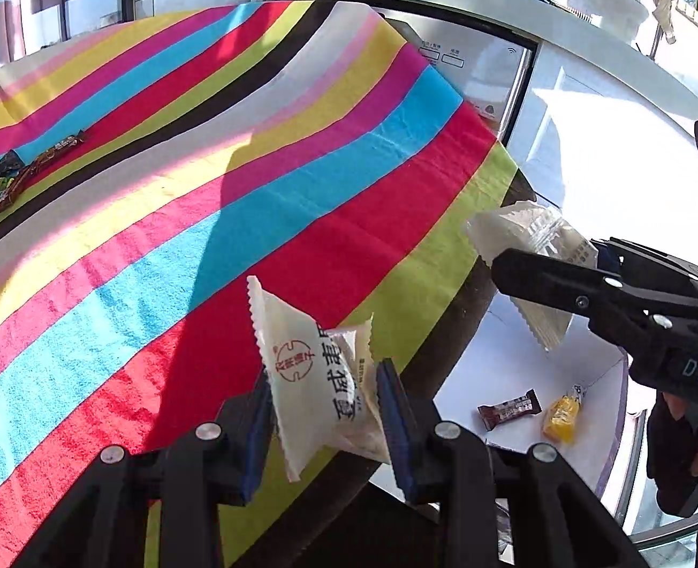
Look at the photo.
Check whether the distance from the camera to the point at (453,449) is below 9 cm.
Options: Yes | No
Yes
